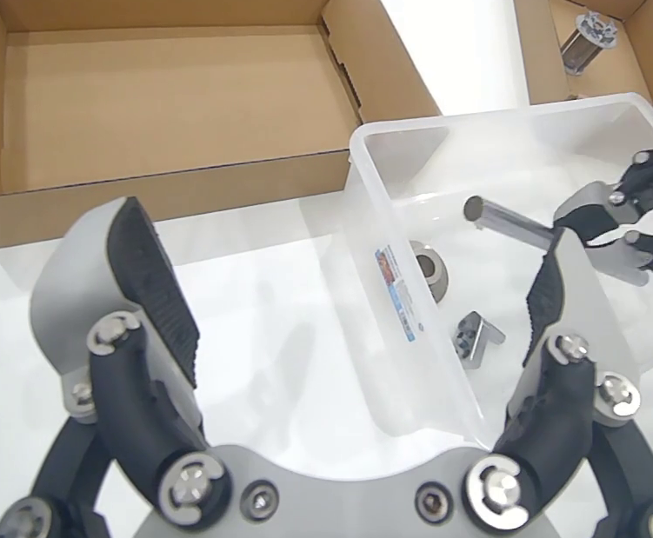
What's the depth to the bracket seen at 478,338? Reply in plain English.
I'd say 0.305 metres.
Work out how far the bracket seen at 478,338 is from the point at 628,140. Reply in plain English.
It comes to 0.245 metres.
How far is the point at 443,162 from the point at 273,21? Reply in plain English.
Roughly 0.227 metres.
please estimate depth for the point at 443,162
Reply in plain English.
Approximately 0.329 metres.
